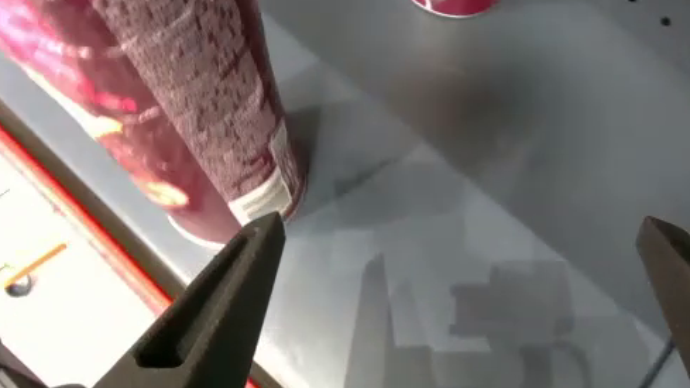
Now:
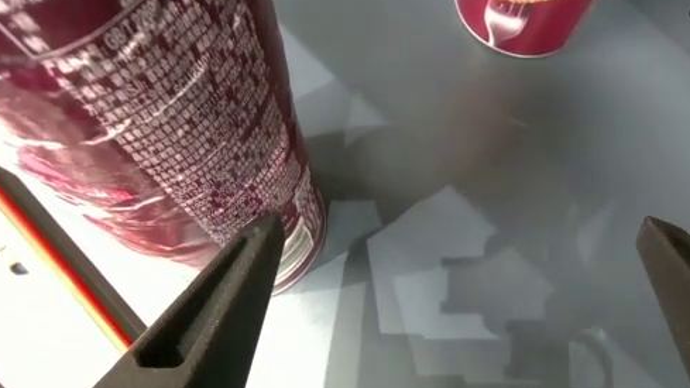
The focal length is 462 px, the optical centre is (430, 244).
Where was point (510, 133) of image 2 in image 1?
[469, 103]
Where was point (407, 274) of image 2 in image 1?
[380, 223]
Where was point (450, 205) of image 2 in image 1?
[417, 165]
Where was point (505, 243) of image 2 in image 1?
[467, 195]
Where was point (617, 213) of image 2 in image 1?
[567, 168]
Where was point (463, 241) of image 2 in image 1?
[429, 195]
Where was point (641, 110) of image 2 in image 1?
[587, 80]
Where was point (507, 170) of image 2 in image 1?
[467, 134]
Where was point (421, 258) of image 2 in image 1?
[392, 210]
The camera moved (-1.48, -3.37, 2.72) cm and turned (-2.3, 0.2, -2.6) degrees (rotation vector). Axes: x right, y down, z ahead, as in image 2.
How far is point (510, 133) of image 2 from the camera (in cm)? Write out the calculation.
In image 1: (469, 103)
Lens distortion: small
With the camera's turn undone = (469, 103) rotated by (2.3, -0.2, 2.6) degrees = (475, 84)
Parallax in y = 84 - 133 = -49 px
Pixels from centre = 84 - 244 = -160 px
Depth = (focal length * move down - pixels from centre * move ahead) / parallax = (462 * (-3.37) - (-160) * 2.72) / (-49) = (-1556.94 - (-435.2)) / (-49) = -1121.74 / (-49) = 22.9 cm
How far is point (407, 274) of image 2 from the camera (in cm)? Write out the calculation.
In image 1: (380, 223)
Lens distortion: small
With the camera's turn undone = (380, 223) rotated by (2.3, -0.2, 2.6) degrees = (380, 202)
Parallax in y = 202 - 274 = -72 px
Pixels from centre = 202 - 244 = -42 px
Depth = (focal length * move down - pixels from centre * move ahead) / parallax = (462 * (-3.37) - (-42) * 2.72) / (-72) = (-1556.94 - (-114.24)) / (-72) = -1442.7 / (-72) = 20.0 cm
